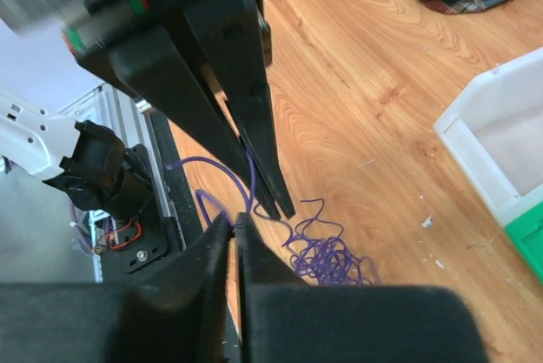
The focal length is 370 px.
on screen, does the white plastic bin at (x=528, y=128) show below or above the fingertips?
above

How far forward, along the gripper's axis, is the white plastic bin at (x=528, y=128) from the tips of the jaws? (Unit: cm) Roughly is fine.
19

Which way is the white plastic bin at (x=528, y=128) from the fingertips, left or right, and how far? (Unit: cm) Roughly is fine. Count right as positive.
+29

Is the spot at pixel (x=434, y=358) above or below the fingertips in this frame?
below

